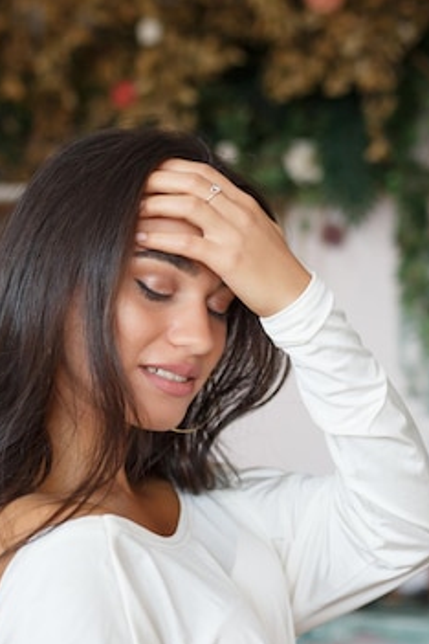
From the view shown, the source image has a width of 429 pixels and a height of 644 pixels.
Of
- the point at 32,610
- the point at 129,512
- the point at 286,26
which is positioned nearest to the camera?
the point at 32,610

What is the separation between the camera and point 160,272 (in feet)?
3.35

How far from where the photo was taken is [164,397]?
1.05 m

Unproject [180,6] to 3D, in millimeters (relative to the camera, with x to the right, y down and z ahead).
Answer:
(-102, -937, 3618)

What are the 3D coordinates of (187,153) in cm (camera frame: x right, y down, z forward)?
(-2, -15, 110)

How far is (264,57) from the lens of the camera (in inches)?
143

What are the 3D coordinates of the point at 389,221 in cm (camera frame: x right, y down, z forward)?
(54, -31, 368)

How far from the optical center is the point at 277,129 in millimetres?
3603

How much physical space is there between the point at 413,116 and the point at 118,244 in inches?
103

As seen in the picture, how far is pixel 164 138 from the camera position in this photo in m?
1.08

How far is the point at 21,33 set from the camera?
3.85 m

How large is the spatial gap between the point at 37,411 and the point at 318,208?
8.92 ft

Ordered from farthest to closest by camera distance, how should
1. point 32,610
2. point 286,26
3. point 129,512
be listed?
point 286,26 → point 129,512 → point 32,610

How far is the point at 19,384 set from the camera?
1018 millimetres

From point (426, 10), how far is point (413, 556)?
2.50 metres

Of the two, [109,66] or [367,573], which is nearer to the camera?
[367,573]

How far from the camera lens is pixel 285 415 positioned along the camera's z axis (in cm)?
204

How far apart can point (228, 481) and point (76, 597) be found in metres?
0.41

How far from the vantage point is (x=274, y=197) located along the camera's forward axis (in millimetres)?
3588

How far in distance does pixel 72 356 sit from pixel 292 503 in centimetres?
31

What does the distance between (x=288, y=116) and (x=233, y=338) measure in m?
2.44

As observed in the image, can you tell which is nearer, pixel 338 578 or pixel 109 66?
pixel 338 578

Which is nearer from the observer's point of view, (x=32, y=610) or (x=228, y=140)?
(x=32, y=610)
